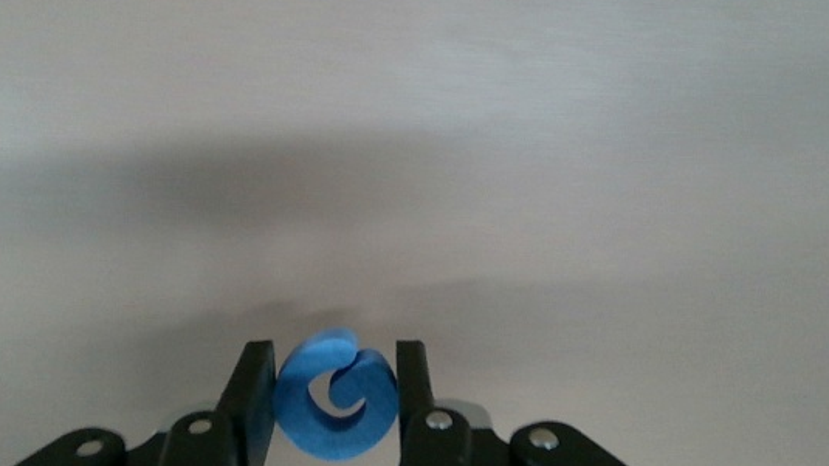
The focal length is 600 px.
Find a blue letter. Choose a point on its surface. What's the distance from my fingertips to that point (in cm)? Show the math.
Where the fingertips would meet: pixel (334, 370), depth ~ 16.4 cm
Blue letter: pixel (335, 400), depth ~ 14.9 cm
Ahead = object depth - fingertip depth = 14.9 - 16.4 = -1.5 cm
Right of the fingertips ~ 0.1 cm
Down from the fingertips ~ 0.2 cm
Total distance = sqrt(ahead**2 + right**2 + down**2) = sqrt((-1.5)**2 + 0.1**2 + 0.2**2) = 1.5 cm
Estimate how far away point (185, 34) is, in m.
0.197
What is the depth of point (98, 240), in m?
0.201
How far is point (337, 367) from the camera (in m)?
0.148
